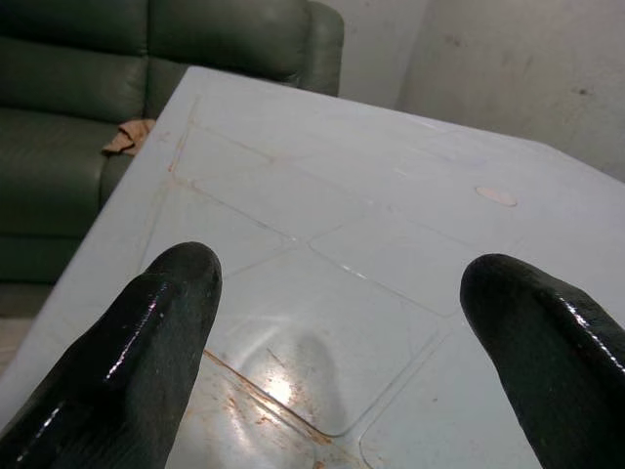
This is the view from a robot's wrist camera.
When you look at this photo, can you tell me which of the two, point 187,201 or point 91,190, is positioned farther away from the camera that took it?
Point 91,190.
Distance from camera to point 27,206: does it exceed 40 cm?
Yes.
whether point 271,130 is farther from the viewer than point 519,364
Yes.
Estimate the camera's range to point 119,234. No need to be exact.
Approximately 24 cm.
